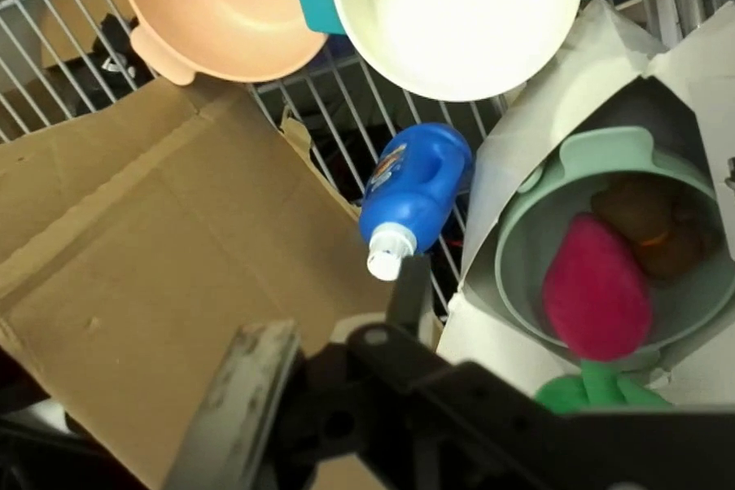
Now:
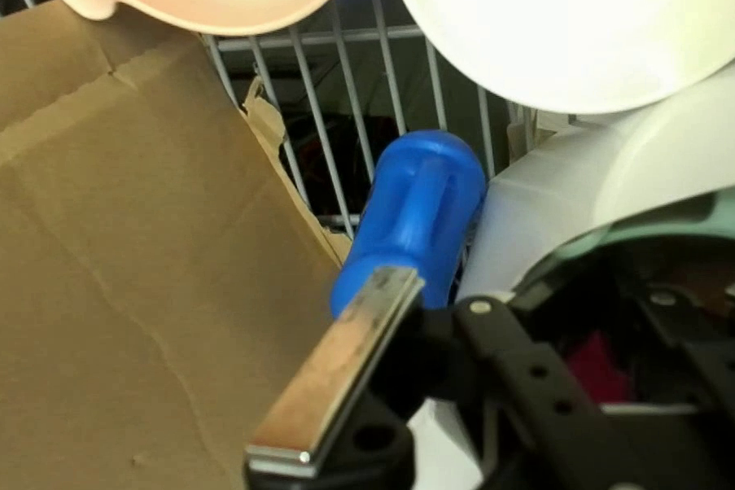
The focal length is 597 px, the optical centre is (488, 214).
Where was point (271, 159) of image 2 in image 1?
[305, 160]
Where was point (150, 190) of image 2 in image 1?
[232, 180]
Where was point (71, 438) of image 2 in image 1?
[214, 321]
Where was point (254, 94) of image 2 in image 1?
[286, 116]
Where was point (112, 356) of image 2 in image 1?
[229, 276]
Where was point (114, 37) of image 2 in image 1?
[195, 94]
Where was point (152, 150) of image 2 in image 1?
[229, 156]
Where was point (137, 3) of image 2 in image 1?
[207, 70]
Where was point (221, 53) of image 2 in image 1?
[260, 95]
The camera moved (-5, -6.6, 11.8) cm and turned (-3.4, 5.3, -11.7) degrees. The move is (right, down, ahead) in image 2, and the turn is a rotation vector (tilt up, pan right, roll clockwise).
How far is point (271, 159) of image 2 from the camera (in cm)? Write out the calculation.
In image 1: (305, 160)
Lens distortion: small
Corrected for the turn = (305, 160) rotated by (3.4, -5.3, 11.7) degrees = (260, 78)
Shift in y = 78 - 159 = -81 px
Pixels from centre = 78 - 214 = -136 px
Depth = (focal length * move down - pixels from centre * move ahead) / shift = (597 * (-6.6) - (-136) * 11.8) / (-81) = (-3940.2 - (-1604.8)) / (-81) = -2335.4 / (-81) = 28.8 cm
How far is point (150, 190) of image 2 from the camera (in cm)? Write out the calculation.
In image 1: (232, 180)
Lens distortion: small
Corrected for the turn = (232, 180) rotated by (3.4, -5.3, 11.7) degrees = (179, 82)
Shift in y = 82 - 190 = -108 px
Pixels from centre = 82 - 214 = -132 px
Depth = (focal length * move down - pixels from centre * move ahead) / shift = (597 * (-6.6) - (-132) * 11.8) / (-108) = (-3940.2 - (-1557.6)) / (-108) = -2382.6 / (-108) = 22.1 cm
